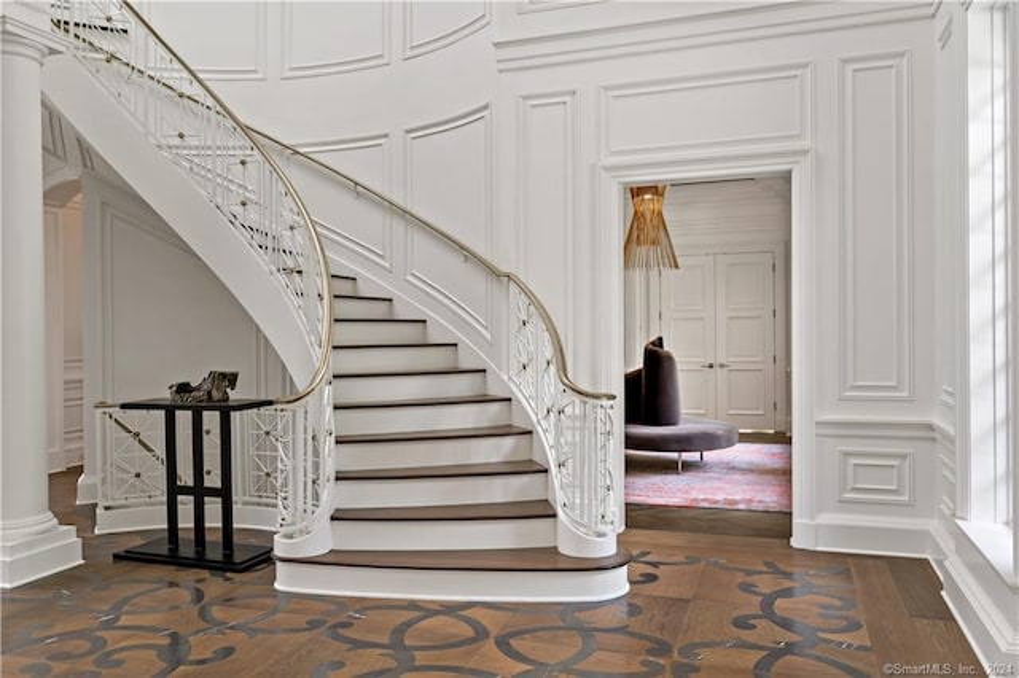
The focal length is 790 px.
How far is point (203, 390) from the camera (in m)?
4.559
